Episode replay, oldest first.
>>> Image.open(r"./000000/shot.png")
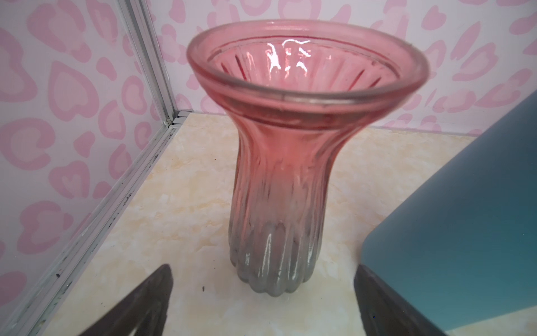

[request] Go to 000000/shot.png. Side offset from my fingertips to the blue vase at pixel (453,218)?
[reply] 128 millimeters right
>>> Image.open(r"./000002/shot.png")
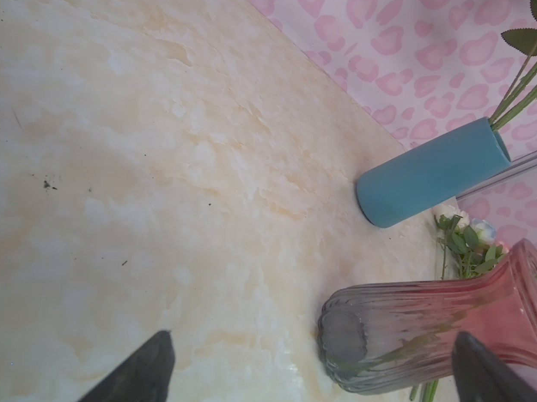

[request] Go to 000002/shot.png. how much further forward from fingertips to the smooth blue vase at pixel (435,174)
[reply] 310 millimeters
